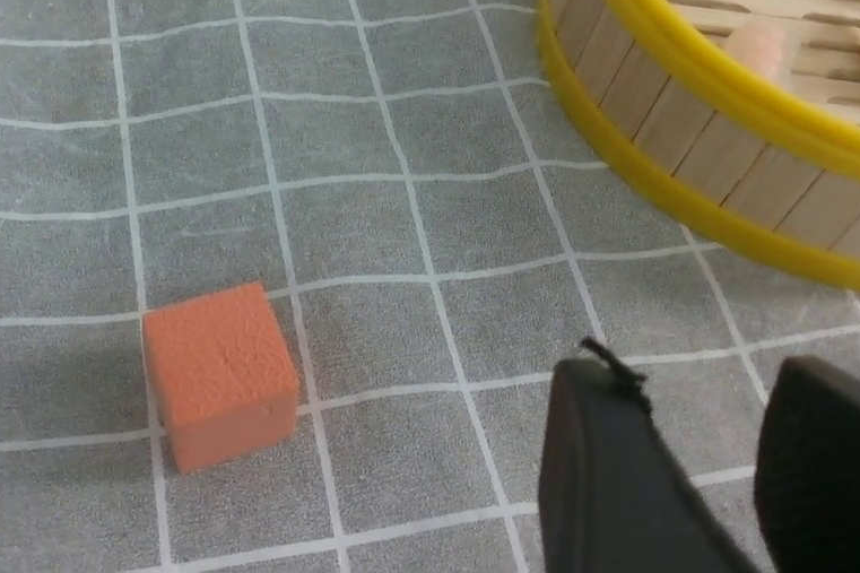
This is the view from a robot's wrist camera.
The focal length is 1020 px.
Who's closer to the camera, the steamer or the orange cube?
the orange cube
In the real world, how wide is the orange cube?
3.8 cm
